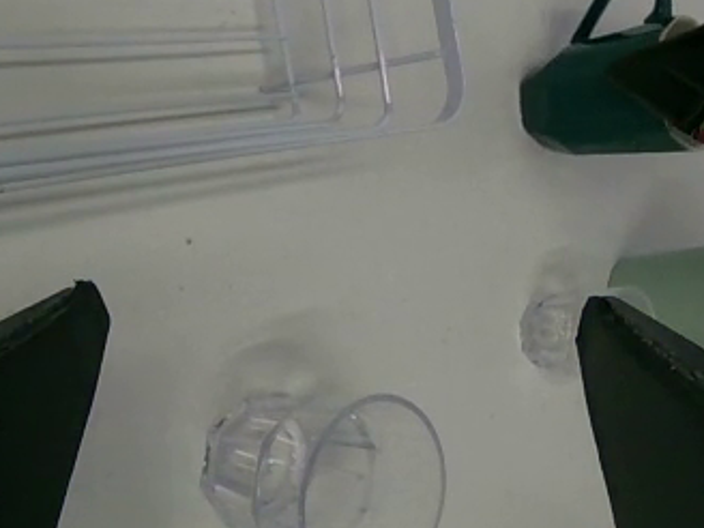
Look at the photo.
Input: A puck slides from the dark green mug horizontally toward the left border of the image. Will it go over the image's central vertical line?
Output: yes
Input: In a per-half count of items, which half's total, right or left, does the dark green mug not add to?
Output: left
